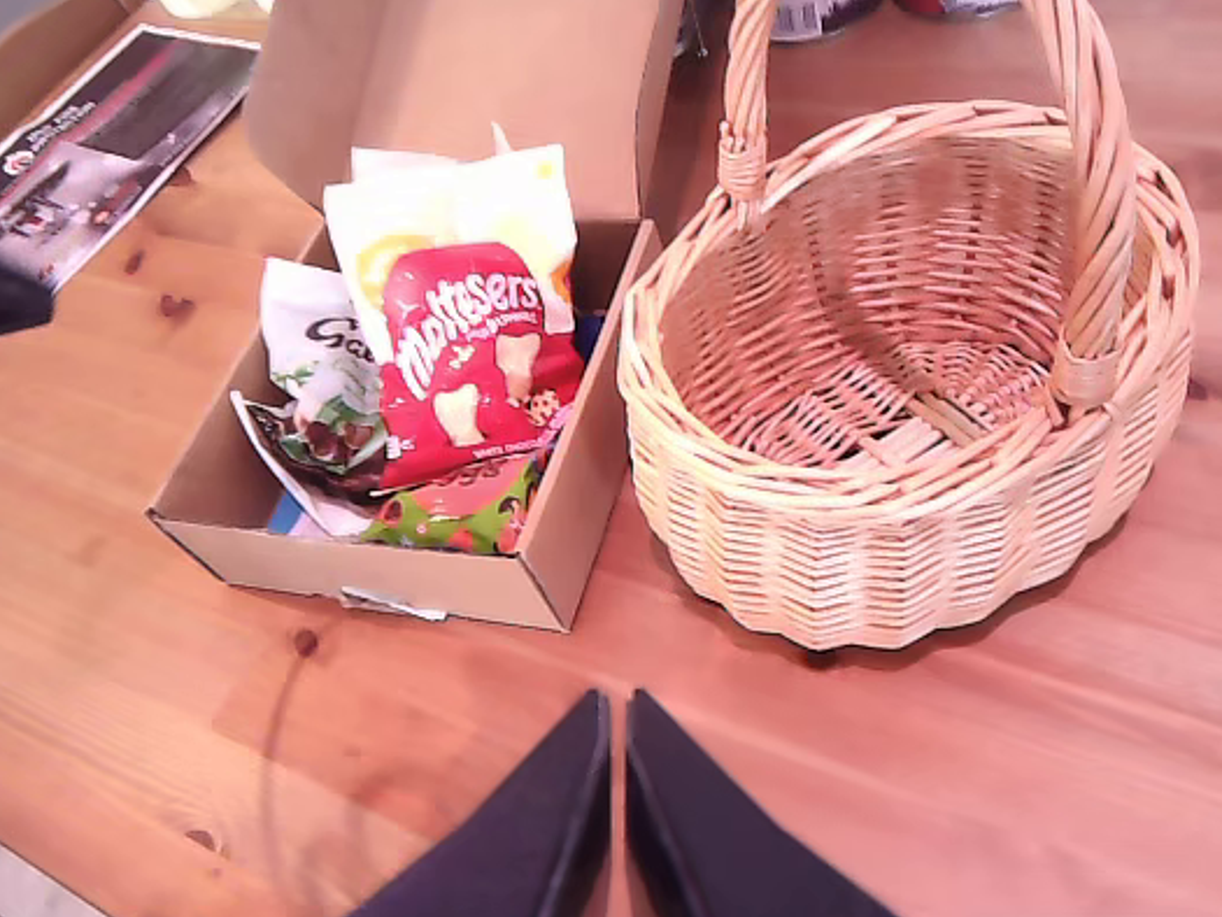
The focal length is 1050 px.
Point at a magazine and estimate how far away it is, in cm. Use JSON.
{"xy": [98, 126], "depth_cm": 87.6}
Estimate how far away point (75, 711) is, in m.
0.532
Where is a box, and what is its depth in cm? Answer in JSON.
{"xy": [340, 548], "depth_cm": 46.7}
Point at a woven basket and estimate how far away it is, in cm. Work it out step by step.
Position in the image: (887, 522)
Opposite edges: (631, 294), (1195, 294)
Size in the image = 1195 − 631 = 564 px
Real size ≈ 19.6 cm
Depth = focal length × real size / size in the image = 1050 × 19.6 / 564 = 36.5 cm
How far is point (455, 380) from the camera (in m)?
0.502
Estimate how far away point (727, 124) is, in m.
0.399
